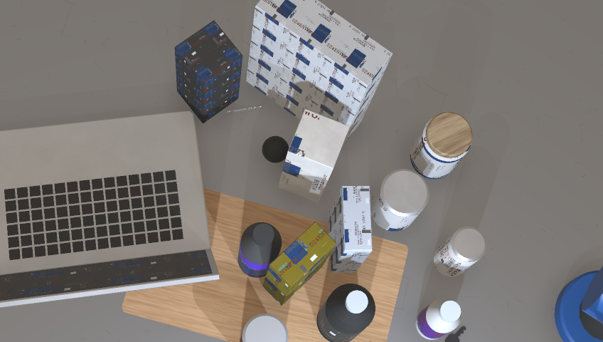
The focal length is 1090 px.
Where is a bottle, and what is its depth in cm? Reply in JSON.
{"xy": [259, 249], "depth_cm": 154.1}
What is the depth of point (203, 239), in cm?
168.2
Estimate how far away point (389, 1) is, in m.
1.83
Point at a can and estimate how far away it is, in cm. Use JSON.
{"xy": [399, 199], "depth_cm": 162.6}
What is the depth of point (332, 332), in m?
1.59
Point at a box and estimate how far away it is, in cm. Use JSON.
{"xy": [314, 60], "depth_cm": 151.5}
